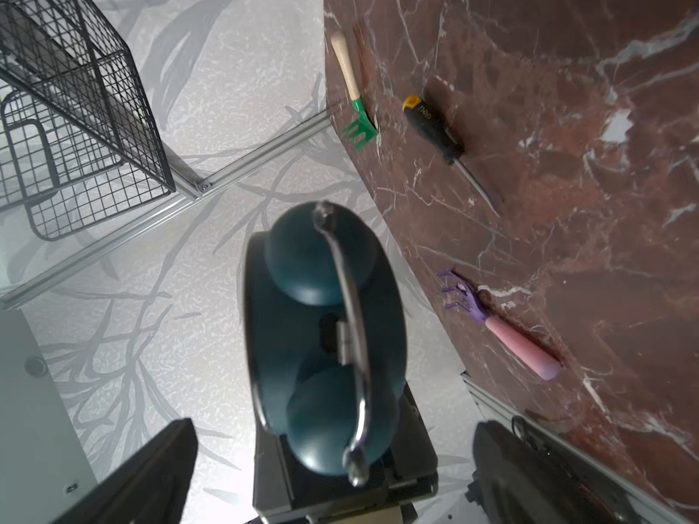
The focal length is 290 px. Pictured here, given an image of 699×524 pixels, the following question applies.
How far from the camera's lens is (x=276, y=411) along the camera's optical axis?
9.2 centimetres

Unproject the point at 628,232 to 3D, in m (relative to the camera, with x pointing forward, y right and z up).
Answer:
(0.212, 0.188, 0.019)

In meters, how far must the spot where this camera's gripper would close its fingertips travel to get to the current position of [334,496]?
0.086

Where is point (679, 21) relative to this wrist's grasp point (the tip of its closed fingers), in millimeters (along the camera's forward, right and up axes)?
(49, 155, 153)

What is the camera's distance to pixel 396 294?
4.00 inches

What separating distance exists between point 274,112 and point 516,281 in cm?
59.7

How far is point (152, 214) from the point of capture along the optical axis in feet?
2.404

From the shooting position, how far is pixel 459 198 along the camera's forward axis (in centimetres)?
38.2

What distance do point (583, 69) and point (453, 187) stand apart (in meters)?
0.195

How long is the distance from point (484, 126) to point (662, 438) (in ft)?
0.985

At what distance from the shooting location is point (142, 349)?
736 millimetres

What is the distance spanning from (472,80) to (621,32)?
0.378 ft

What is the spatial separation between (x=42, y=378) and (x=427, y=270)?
0.993 meters

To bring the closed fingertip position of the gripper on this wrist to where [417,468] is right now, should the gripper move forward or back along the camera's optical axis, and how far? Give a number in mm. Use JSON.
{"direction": "forward", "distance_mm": 63}

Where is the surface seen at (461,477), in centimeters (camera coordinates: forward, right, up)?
(77.8, 28.7, -52.1)

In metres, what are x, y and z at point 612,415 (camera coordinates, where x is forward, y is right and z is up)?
(0.319, 0.270, -0.148)

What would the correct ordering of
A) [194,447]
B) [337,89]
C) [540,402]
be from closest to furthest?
1. [194,447]
2. [540,402]
3. [337,89]

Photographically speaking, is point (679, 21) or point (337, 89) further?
point (337, 89)

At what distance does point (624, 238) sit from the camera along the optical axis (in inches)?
8.50

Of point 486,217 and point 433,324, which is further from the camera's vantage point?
point 433,324

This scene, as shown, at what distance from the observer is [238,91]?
563 millimetres

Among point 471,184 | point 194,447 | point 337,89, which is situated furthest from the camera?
point 337,89

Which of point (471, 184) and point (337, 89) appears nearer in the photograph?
point (471, 184)

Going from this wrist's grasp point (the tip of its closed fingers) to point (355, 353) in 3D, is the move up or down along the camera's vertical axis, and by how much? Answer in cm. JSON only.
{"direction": "up", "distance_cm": 2.8}

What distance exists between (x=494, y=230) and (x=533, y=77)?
16.1 cm

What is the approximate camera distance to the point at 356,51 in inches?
17.09

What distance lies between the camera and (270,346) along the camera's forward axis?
89 mm
